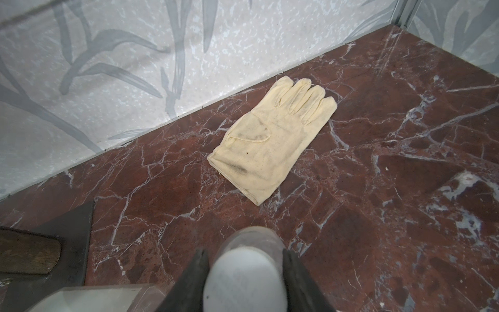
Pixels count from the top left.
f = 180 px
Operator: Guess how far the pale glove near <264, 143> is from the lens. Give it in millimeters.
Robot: 316 millimeters.
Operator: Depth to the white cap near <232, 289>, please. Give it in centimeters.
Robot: 8.0 centimeters.
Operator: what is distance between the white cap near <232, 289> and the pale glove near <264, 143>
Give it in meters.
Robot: 0.253 meters.
